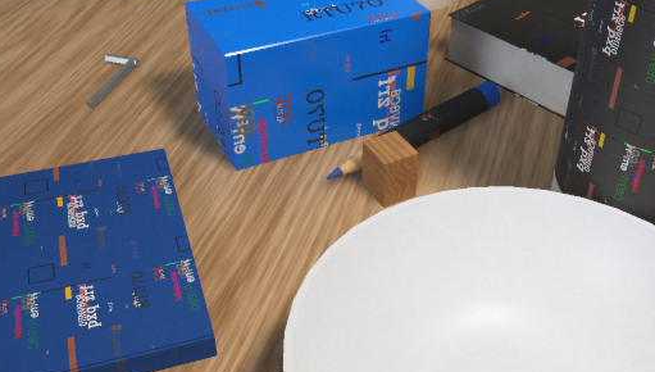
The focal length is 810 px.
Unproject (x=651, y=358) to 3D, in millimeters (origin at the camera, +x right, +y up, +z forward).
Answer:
(139, -74, 340)

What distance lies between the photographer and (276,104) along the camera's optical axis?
456 mm

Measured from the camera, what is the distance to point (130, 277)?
38.7 cm

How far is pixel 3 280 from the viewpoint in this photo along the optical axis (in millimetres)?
387

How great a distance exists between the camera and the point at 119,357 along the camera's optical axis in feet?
1.149

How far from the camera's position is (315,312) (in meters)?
0.327

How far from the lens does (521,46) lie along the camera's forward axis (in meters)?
0.515

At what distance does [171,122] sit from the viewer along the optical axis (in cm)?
51.2

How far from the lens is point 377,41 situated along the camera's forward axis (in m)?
0.461

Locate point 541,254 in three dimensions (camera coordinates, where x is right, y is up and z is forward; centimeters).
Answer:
(10.0, -3.2, 37.3)

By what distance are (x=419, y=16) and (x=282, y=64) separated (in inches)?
3.40

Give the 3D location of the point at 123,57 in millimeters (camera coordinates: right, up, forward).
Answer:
(-139, 88, 564)

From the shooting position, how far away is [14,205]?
429mm

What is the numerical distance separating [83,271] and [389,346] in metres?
0.149
